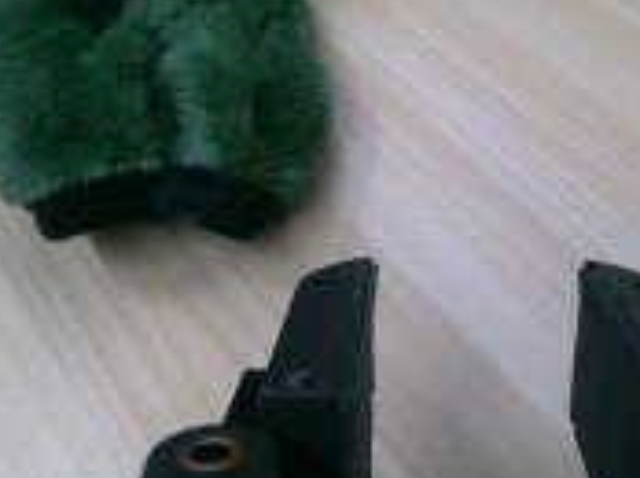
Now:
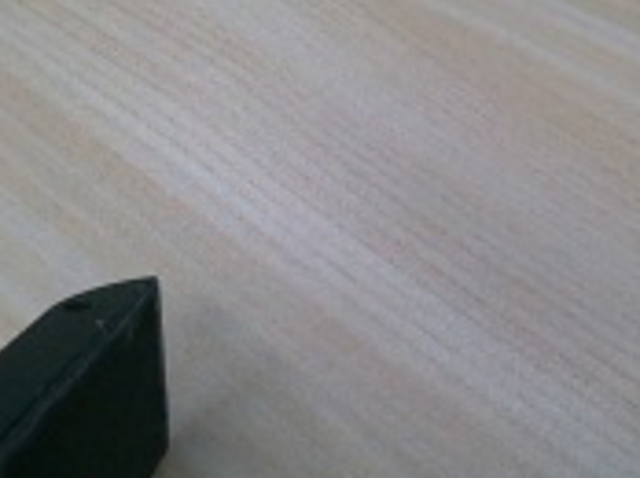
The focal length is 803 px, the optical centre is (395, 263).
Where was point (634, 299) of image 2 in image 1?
out of view
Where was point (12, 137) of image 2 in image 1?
[444, 185]
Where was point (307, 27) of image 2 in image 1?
out of view
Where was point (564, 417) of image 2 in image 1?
out of view
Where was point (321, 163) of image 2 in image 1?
out of view
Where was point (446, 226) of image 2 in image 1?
out of view
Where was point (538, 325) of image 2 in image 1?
out of view
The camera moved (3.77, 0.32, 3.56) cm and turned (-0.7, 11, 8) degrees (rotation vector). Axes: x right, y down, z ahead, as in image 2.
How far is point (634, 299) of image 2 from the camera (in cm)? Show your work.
In image 1: out of view, so can't triangulate
Depth by eye ≈ 11.4 cm
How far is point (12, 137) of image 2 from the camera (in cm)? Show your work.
In image 1: (444, 185)
Lens distortion: small
With the camera's turn undone = (444, 185) rotated by (0.7, -11, -8) degrees = (277, 179)
Disparity in x = 277 − 12 = 265 px
Pixels from centre = 277 − 395 = -118 px
Depth = (focal length × move right − pixels from centre × move ahead) ÷ disparity = (803 × 3.77 − (-118) × 3.56) ÷ 265 = (3027.31 − (-420.08)) ÷ 265 = 3447.39 ÷ 265 = 13.0 cm
